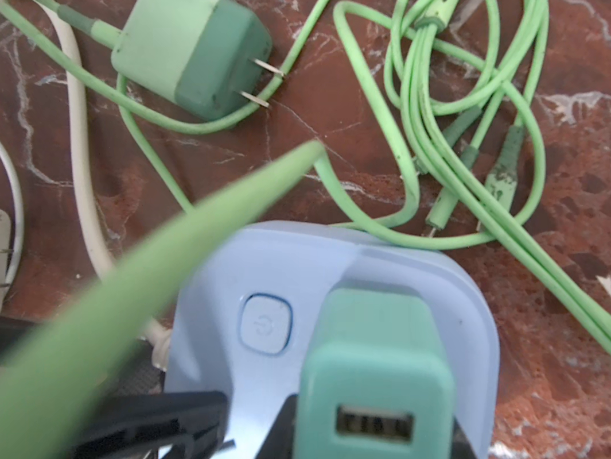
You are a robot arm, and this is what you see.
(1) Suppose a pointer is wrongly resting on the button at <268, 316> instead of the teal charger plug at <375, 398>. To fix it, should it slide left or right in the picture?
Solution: Right.
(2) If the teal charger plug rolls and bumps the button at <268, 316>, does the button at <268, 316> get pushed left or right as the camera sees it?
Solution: Left.
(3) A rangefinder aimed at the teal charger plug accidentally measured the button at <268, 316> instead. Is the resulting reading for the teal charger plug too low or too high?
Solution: Too high.
